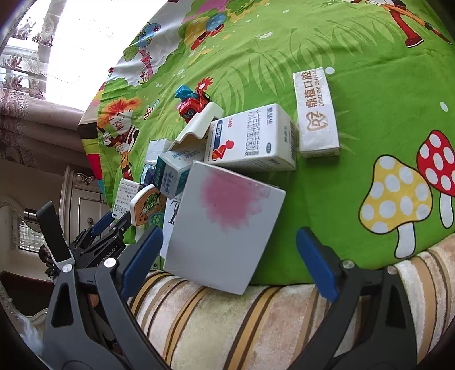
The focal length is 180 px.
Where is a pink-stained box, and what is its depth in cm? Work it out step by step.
Location: (225, 225)
Edges: (176, 213), (266, 246)
Apparent size = √((266 - 176)² + (246 - 213)²) = 96 px
Physical size ≈ 6.4 cm
Distance from the camera = focal length × physical size / apparent size = 180 × 6.4 / 96 = 12.0 cm
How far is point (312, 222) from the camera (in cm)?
11.7
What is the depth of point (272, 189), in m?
0.11
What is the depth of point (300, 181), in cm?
12.9
